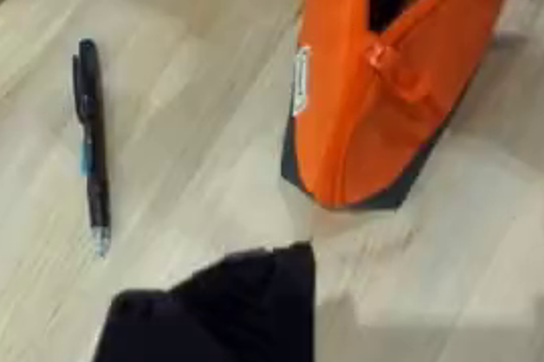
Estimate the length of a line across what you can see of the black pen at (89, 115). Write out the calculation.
Physical size ≈ 14.0 cm
Edges: (84, 41), (100, 255)
Apparent size = sqrt((100 - 84)^2 + (255 - 41)^2) = 215 px
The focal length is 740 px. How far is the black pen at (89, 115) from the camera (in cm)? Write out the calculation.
Distance = focal length * physical size / apparent size = 740 * 14.0 / 215 = 48.2 cm
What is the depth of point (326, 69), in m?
0.38
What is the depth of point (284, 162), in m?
0.45
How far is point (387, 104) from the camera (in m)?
0.39
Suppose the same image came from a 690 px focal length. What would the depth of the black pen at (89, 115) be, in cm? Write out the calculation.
Distance = focal length * physical size / apparent size = 690 * 14.0 / 215 = 44.9 cm
